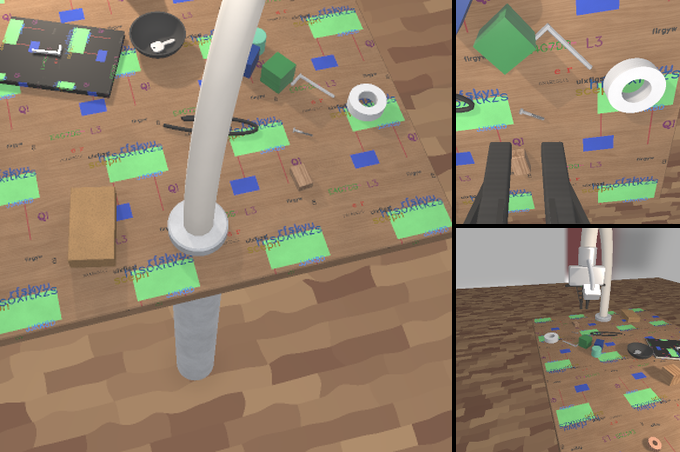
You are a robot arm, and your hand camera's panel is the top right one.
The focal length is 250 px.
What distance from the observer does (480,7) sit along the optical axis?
0.724ft

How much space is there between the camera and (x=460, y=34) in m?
0.234

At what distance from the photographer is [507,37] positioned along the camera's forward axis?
8.06 inches

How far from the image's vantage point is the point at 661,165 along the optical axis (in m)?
0.417

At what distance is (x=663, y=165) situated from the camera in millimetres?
416

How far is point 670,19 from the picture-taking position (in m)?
0.262

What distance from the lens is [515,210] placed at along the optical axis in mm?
453

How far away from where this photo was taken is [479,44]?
0.671ft
